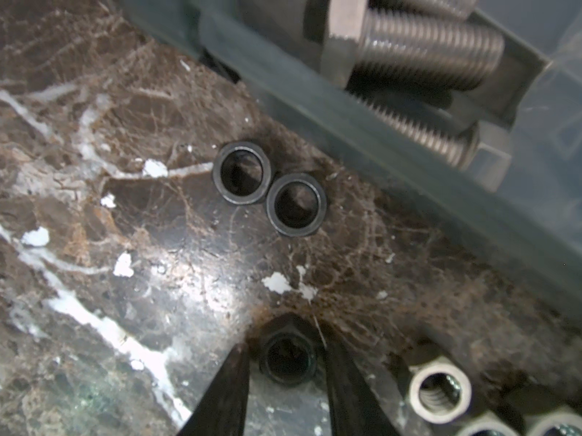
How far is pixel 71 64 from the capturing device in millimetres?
94

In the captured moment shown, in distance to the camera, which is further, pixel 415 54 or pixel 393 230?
pixel 393 230

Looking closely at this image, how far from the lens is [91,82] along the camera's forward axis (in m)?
0.09

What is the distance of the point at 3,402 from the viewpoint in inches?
4.27

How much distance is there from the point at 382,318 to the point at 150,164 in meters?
0.11

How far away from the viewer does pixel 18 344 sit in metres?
0.11

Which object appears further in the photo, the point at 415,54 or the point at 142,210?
the point at 142,210

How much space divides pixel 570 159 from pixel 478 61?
0.172 ft

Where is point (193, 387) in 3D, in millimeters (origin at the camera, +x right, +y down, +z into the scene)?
(-41, 67, 103)

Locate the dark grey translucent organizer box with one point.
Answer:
(279,60)

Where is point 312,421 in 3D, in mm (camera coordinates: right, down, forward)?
(9, 78, 101)

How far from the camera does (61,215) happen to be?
99 millimetres

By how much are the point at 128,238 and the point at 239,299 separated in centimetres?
5.1

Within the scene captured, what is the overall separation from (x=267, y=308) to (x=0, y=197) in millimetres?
119

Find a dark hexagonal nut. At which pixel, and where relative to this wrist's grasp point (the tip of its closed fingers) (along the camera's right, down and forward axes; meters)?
[287, 358], offset (0.001, 0.002, 0.003)

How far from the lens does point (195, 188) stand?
9.6cm

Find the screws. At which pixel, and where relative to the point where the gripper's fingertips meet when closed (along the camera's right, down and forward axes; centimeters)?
(423, 49), offset (4.0, -9.4, -2.5)

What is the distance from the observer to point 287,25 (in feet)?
0.28

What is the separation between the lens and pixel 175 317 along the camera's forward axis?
0.330 feet

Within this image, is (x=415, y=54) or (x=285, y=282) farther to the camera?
(x=285, y=282)
